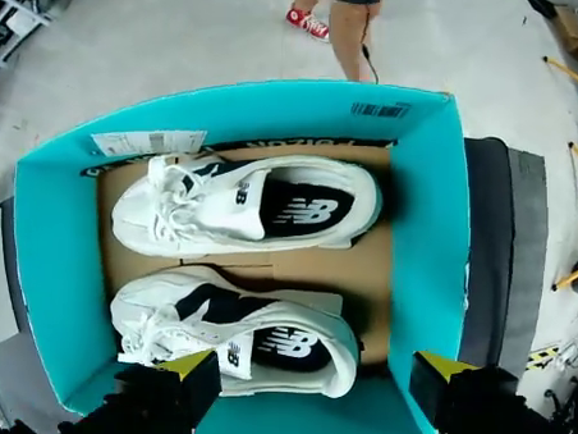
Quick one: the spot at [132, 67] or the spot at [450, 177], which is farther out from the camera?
spot at [132, 67]
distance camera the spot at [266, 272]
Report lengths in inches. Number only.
11.9
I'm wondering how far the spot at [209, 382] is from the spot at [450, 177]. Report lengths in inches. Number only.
7.3
